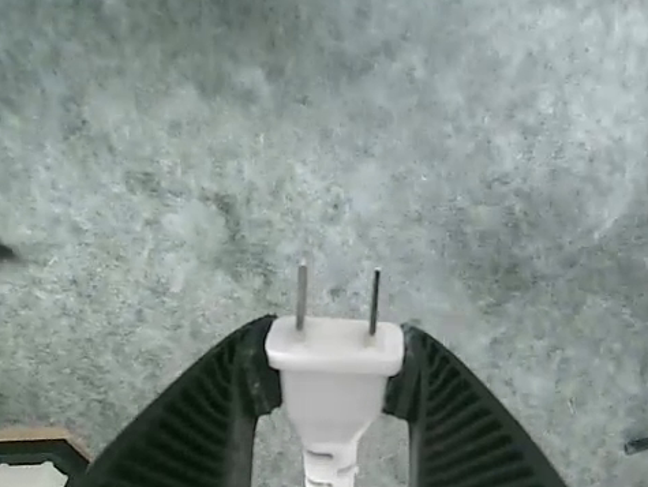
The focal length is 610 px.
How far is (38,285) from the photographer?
19.7 cm

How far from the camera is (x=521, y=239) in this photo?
0.182 meters

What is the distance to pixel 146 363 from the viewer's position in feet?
0.676

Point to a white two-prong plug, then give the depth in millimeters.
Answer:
(332, 369), 111 millimeters

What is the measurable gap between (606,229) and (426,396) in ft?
0.343

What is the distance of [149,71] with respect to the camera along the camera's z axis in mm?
169

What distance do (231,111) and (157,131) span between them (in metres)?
0.022

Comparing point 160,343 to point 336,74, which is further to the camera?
point 160,343

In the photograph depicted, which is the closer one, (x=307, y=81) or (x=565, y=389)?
(x=307, y=81)

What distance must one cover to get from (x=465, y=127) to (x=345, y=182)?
37mm

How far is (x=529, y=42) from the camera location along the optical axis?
0.159 m

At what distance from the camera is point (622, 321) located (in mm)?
191

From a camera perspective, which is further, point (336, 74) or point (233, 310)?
point (233, 310)

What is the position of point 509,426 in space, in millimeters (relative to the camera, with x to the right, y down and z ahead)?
(29, 29, 95)

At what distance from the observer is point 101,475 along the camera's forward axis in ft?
0.283

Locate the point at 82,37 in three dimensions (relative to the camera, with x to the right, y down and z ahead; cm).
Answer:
(-6.3, -5.4, 16.6)

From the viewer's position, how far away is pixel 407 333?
0.119 meters
